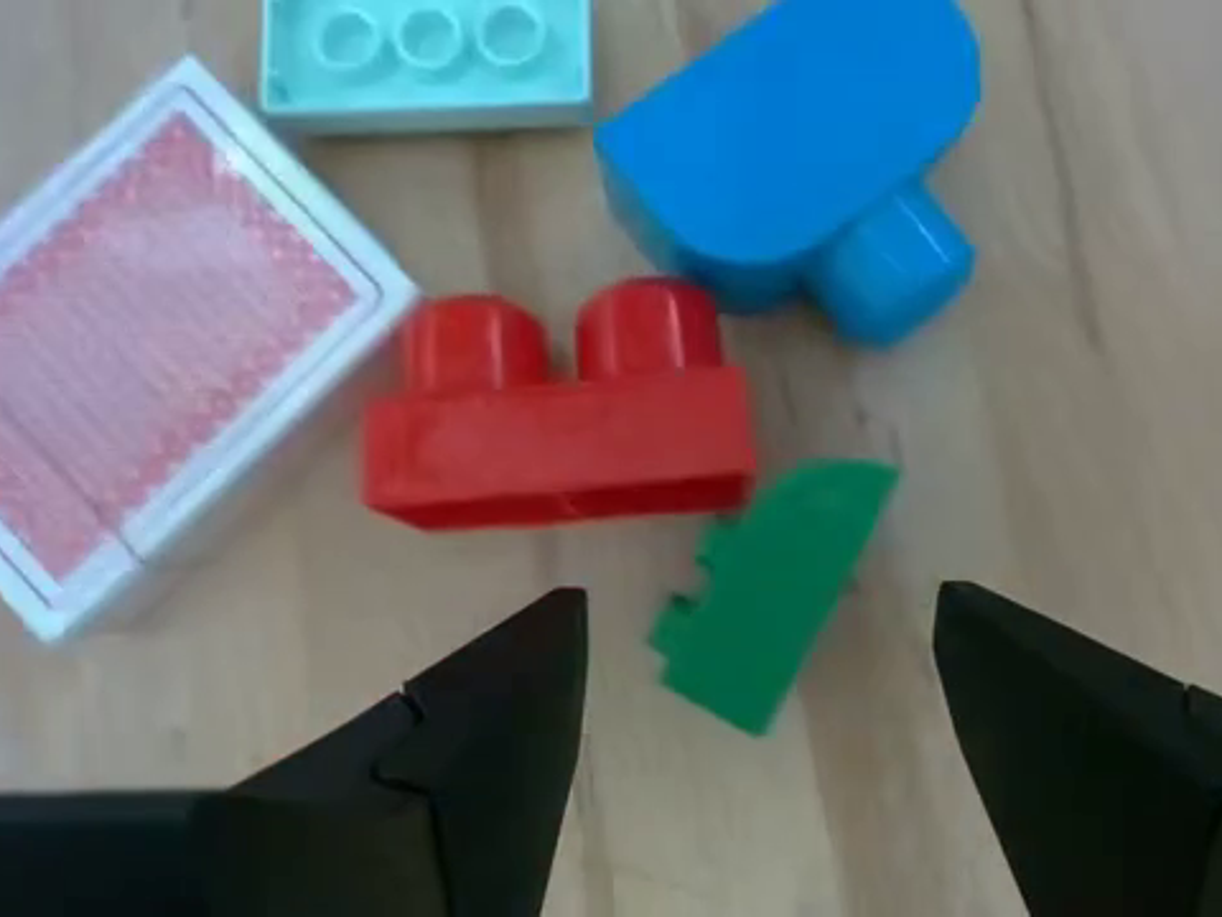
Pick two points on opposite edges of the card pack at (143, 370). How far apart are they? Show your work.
Actual size ≈ 6.8 cm
Endpoints: (5, 215), (244, 483)
Size in the image = √((244 - 5)² + (483 - 215)²) = 359 px
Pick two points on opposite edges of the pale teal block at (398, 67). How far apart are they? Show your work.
Actual size ≈ 6.4 cm
Endpoints: (260, 67), (591, 67)
Size in the image = 591 - 260 = 331 px
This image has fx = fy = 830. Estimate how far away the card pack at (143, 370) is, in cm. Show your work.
Depth = focal length × actual size / size in the image = 830 × 6.8 / 359 = 15.7 cm
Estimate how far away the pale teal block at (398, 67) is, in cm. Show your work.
Depth = focal length × actual size / size in the image = 830 × 6.4 / 331 = 16.0 cm
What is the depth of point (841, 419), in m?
0.163
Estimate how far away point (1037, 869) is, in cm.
8.2
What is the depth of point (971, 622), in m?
0.093
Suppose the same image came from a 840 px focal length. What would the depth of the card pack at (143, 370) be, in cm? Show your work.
Depth = focal length × actual size / size in the image = 840 × 6.8 / 359 = 15.9 cm
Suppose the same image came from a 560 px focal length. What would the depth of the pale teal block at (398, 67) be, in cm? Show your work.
Depth = focal length × actual size / size in the image = 560 × 6.4 / 331 = 10.8 cm
